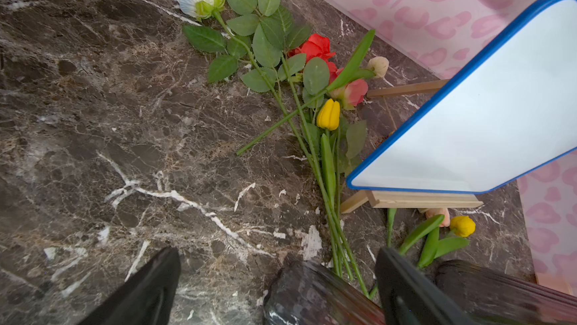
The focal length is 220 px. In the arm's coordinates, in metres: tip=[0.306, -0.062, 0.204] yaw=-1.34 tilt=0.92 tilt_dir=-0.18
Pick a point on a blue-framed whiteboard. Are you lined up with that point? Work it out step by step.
Blue-framed whiteboard: at (518, 108)
Going straight down, the gripper lands at: (199, 234)
Offset right in the picture ~ 0.222 m
Offset up in the picture ~ 0.100 m
Picture right, in the arm's axes = (cos(yaw), sin(yaw)) = (cos(-1.34), sin(-1.34)) = (0.229, -0.973)
Picture up, in the arm's axes = (-sin(yaw), cos(yaw)) = (0.973, 0.229)
Move = offset right * picture right + offset up * picture up = 0.222 * (0.229, -0.973) + 0.100 * (0.973, 0.229) = (0.148, -0.193) m
Goal = tip + move = (0.306, -0.062) + (0.148, -0.193) = (0.454, -0.255) m
Distance to move = sqrt(0.148**2 + (-0.193)**2) = 0.243 m
Lined up (within 0.02 m)? 0.243 >= 0.02, so no
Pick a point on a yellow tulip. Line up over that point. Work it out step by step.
Yellow tulip: at (327, 120)
Going straight down, the gripper lands at: (199, 234)
Offset right in the picture ~ 0.162 m
Offset up in the picture ~ 0.145 m
Picture right, in the arm's axes = (cos(yaw), sin(yaw)) = (cos(-1.34), sin(-1.34)) = (0.229, -0.973)
Picture up, in the arm's axes = (-sin(yaw), cos(yaw)) = (0.973, 0.229)
Move = offset right * picture right + offset up * picture up = 0.162 * (0.229, -0.973) + 0.145 * (0.973, 0.229) = (0.178, -0.124) m
Goal = tip + move = (0.306, -0.062) + (0.178, -0.124) = (0.484, -0.186) m
Distance to move = sqrt(0.178**2 + (-0.124)**2) = 0.217 m
Lined up to begin with (within 0.02 m)? 0.217 >= 0.02, so no
